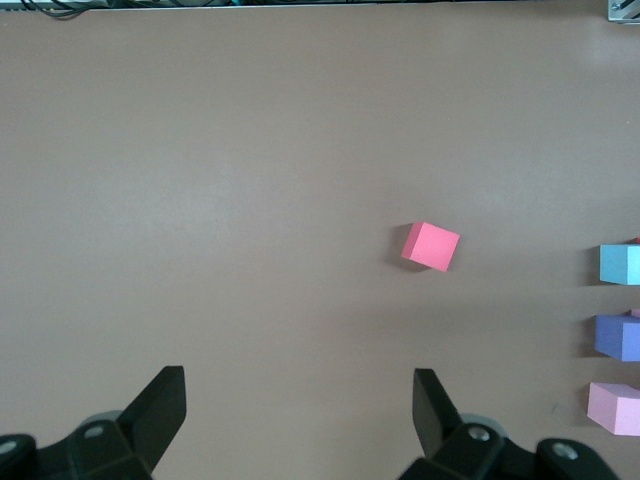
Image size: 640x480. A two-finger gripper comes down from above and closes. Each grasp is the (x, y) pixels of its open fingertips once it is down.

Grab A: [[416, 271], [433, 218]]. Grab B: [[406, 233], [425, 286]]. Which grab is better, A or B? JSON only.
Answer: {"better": "A", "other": "slips"}

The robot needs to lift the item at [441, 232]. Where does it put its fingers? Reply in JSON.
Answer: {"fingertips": [[418, 219], [436, 272]]}

